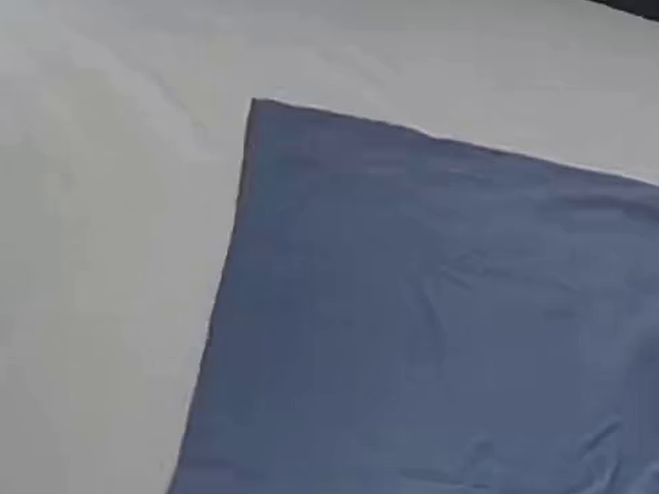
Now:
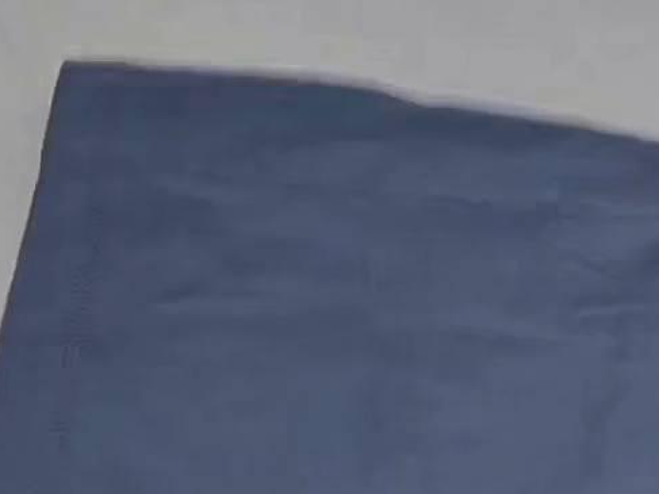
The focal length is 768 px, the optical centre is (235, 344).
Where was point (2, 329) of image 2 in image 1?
[214, 223]
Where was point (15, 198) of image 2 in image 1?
[209, 177]
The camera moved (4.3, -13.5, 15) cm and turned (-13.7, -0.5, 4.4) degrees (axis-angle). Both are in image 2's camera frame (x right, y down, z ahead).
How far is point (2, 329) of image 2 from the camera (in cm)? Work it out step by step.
In image 1: (214, 223)
Lens distortion: too large to triangulate
Estimated depth: about 18.5 cm
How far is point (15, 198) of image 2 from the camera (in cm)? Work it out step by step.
In image 1: (209, 177)
Lens distortion: too large to triangulate
Estimated depth: about 21.6 cm
